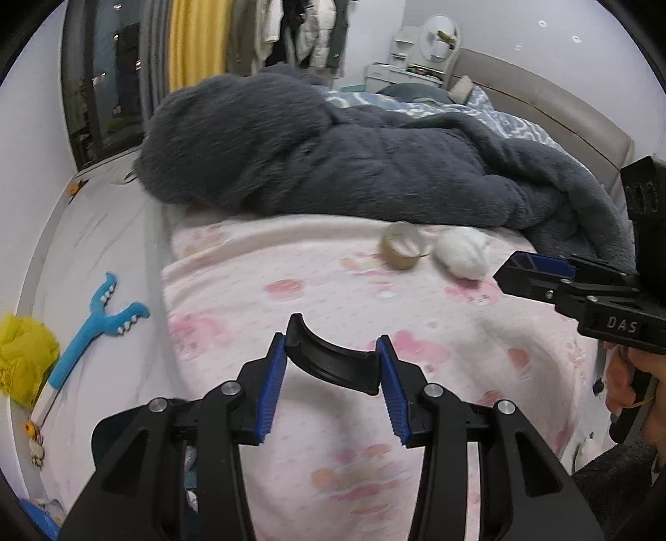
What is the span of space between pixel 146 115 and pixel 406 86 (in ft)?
5.454

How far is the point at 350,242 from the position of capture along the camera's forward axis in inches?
10.14

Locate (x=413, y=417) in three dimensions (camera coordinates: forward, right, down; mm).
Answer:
(68, 25, 44)

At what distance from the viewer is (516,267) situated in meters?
0.135

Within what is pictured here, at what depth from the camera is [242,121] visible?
187 mm

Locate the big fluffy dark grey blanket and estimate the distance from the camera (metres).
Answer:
(333,162), 0.255 metres

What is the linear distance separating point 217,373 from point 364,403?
10.3 cm

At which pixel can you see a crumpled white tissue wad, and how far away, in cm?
[462, 252], 23.1 cm

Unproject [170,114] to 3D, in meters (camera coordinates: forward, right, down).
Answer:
(0.159, -0.143, -0.143)

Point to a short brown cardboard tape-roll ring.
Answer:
[403, 251]

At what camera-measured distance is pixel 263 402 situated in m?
0.074

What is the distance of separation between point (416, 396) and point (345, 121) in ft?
1.151

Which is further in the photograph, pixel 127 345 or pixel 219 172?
pixel 127 345

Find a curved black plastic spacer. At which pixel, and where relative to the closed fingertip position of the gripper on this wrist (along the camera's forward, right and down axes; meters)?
(333, 359), offset (-0.009, 0.001, 0.007)

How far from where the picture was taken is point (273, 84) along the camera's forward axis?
7.59 inches

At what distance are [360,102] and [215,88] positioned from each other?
0.598 m

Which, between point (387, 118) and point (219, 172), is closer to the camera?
point (219, 172)

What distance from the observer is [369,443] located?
129 mm

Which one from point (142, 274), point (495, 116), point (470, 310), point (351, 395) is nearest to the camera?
point (351, 395)

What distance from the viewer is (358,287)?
8.44 inches

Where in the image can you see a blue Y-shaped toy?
(93, 323)

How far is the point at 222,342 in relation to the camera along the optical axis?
17.4 centimetres
